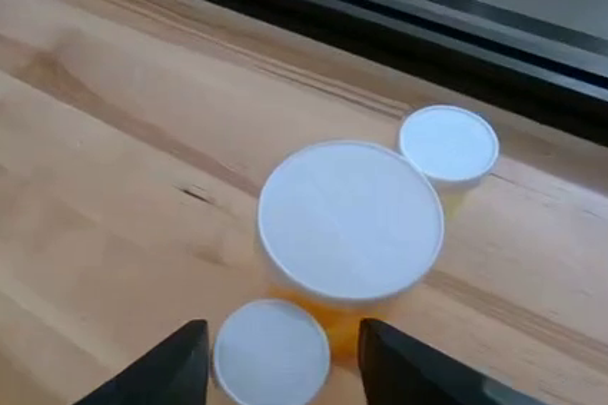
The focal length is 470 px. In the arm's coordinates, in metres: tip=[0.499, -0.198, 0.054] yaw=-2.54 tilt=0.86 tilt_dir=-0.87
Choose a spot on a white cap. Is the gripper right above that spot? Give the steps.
White cap: pixel (349, 215)
Spot straight below the gripper: (293, 337)
Error right in the image: about 0.016 m
Error up in the image: about 0.028 m
Image right, in the arm's axes = (cos(yaw), sin(yaw)) = (cos(-2.54), sin(-2.54)) = (-0.824, -0.566)
Image up, in the arm's axes = (-sin(yaw), cos(yaw)) = (0.566, -0.824)
Move = error right * image right + error up * image up = 0.016 * (-0.824, -0.566) + 0.028 * (0.566, -0.824) = (0.003, -0.032) m
New position = tip + move = (0.499, -0.198) + (0.003, -0.032) = (0.502, -0.230) m
Length of the move = sqrt(0.003^2 + (-0.032)^2) = 0.032 m
Lined up (within 0.02 m)? 0.032 >= 0.02, so no
